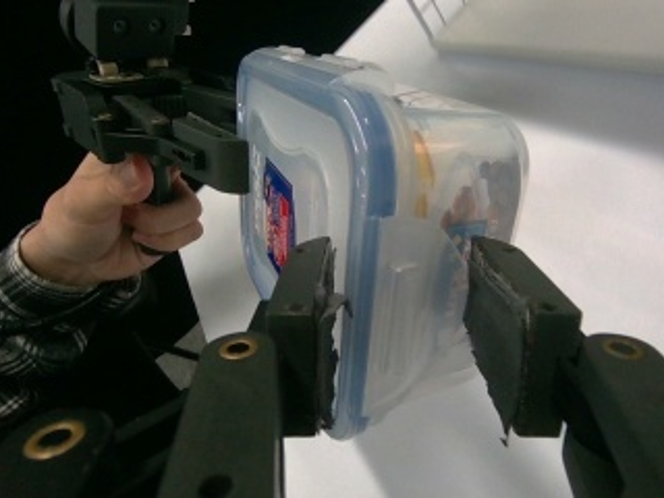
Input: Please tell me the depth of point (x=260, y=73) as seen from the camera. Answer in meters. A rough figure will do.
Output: Depth: 0.17 meters.
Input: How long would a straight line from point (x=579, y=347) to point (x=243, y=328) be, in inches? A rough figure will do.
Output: Around 11 inches.
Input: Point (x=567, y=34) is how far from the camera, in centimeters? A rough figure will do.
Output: 27 centimeters or so.
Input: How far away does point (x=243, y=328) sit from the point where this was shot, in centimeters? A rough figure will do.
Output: 33 centimeters.
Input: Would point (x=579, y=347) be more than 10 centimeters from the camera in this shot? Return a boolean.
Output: False
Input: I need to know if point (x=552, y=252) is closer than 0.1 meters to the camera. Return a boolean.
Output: False
